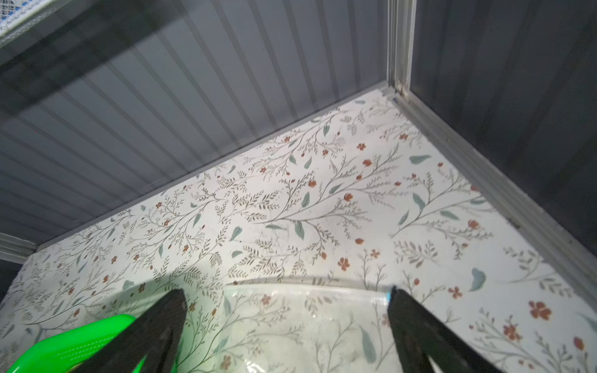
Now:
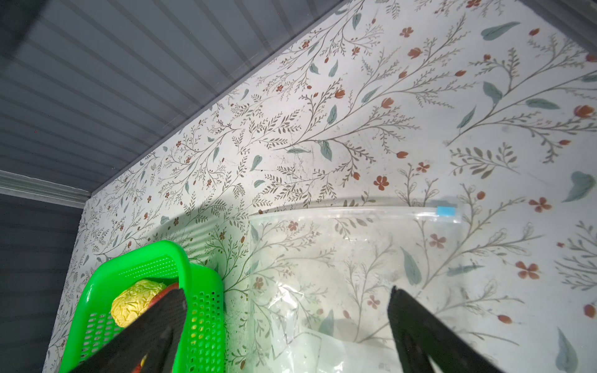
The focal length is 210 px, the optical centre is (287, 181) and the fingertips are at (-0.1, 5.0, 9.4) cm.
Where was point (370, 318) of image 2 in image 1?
out of view
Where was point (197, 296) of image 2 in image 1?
out of view
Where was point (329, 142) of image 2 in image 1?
[302, 223]
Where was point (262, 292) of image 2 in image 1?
[229, 372]
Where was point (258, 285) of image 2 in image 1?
[225, 364]
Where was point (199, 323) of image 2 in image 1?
out of view
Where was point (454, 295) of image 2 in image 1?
out of view
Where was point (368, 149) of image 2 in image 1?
[333, 233]
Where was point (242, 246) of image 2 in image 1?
[213, 320]
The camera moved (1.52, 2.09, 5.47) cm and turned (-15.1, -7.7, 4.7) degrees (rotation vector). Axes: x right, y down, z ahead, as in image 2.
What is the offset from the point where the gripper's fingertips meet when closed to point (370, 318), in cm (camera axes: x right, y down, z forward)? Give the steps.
Match in image 1: out of view, so can't triangulate
Depth by eye ≈ 21.9 cm
Right of the camera ≈ 8.6 cm
Down from the camera ≈ 13.5 cm
Offset = (right, down, depth) − fingertips = (8.6, 13.5, 21.9) − (-0.1, 5.0, 9.4) = (8.7, 8.5, 12.5) cm
Would the fingertips close on that exact spot? no
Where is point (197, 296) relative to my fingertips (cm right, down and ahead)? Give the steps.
Match in image 1: out of view, so can't triangulate
Depth by eye ≈ 27.4 cm
Right of the camera ≈ -11.7 cm
Down from the camera ≈ 14.1 cm
Offset = (right, down, depth) − fingertips = (-11.7, 14.1, 27.4) − (-0.1, 5.0, 9.4) = (-11.6, 9.1, 18.0) cm
Would the fingertips close on that exact spot? no
